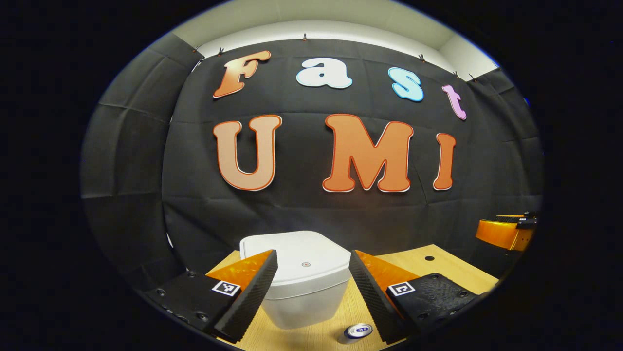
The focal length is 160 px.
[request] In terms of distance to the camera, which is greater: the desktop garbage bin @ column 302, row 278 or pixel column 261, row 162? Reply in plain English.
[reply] pixel column 261, row 162
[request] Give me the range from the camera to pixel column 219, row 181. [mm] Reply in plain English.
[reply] Depth: 644 millimetres.
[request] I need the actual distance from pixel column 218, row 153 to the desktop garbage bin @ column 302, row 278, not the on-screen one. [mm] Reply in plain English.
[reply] 649 millimetres or so.
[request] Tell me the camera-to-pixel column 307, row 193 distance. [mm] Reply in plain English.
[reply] About 628 millimetres from the camera.
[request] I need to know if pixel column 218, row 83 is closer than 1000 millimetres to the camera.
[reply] yes
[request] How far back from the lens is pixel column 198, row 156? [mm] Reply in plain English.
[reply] Its depth is about 605 millimetres.
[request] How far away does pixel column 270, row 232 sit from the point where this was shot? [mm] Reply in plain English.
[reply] The depth is 695 millimetres.
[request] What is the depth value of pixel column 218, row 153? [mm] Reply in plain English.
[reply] I'd say 610 millimetres.
